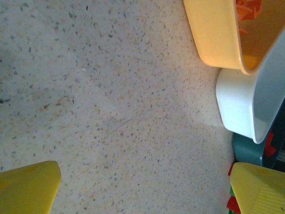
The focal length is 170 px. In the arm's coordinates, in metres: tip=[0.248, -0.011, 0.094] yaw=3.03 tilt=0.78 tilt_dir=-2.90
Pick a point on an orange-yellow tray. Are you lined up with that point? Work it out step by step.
Orange-yellow tray: at (214, 40)
Going straight down, the gripper lands at: (80, 129)
Offset right in the picture ≈ 0.151 m
Offset up in the picture ≈ 0.084 m
Picture right, in the arm's axes = (cos(yaw), sin(yaw)) = (cos(3.03), sin(3.03)) = (-0.994, 0.111)
Picture up, in the arm's axes = (-sin(yaw), cos(yaw)) = (-0.111, -0.994)
Move = offset right * picture right + offset up * picture up = 0.151 * (-0.994, 0.111) + 0.084 * (-0.111, -0.994) = (-0.159, -0.067) m
Target = tip + move = (0.248, -0.011) + (-0.159, -0.067) = (0.089, -0.078) m
Distance to move = sqrt((-0.159)^2 + (-0.067)^2) = 0.173 m
Lined up (within 0.02 m)? 0.173 >= 0.02, so no
